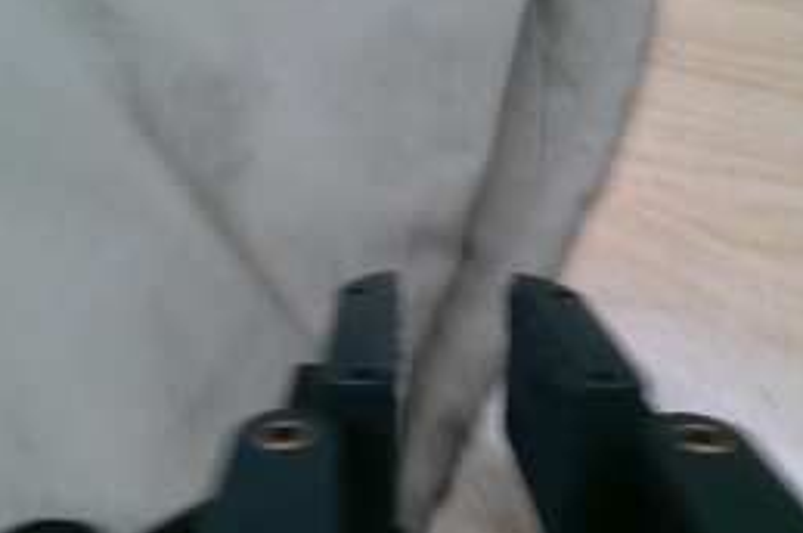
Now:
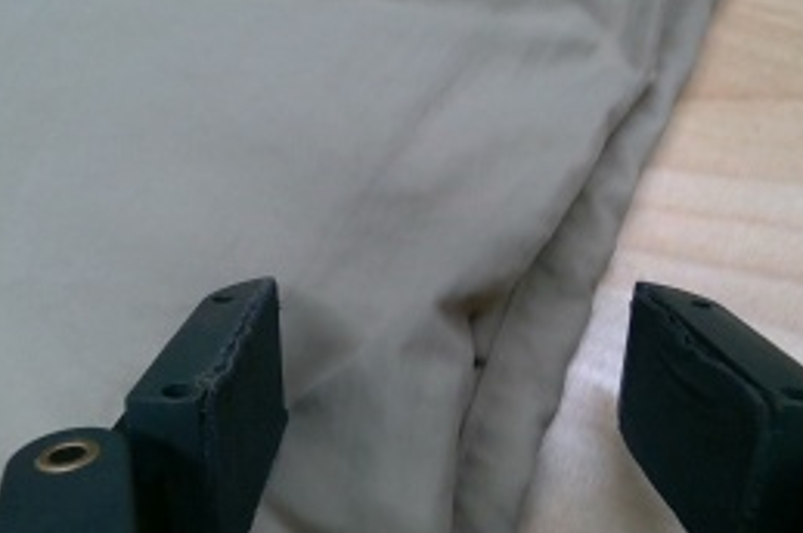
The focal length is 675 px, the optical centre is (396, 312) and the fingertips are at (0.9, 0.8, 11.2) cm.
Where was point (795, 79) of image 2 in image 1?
[666, 286]
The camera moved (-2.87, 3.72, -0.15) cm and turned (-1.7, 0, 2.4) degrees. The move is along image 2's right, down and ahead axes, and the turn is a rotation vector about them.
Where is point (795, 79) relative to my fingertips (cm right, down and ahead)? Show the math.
In image 1: (666, 286)
Lens distortion: small
With the camera's turn undone = (666, 286) rotated by (1.7, 0, -2.4) degrees = (665, 255)
Parallax in y = 255 − 79 = 176 px
Pixels from centre = 255 − 312 = -57 px
Depth = (focal length × move down − pixels from centre × move ahead) ÷ parallax = (675 × 3.72 − (-57) × (-0.15)) ÷ 176 = (2511 − 8.55) ÷ 176 = 2502.45 ÷ 176 = 14.2 cm
Right of the camera = (x − centre x) × depth ÷ focal length = (795 − 396) × 14.2 ÷ 675 = 8.4 cm
Down from the camera = (y − centre y) × depth ÷ focal length = (79 − 312) × 14.2 ÷ 675 = -4.9 cm
From the fingertips = (right, down, depth) − fingertips = (8.4, -4.9, 14.2) − (0.9, 0.8, 11.2) = (7.5, -5.7, 3.0) cm
Between the fingers? no
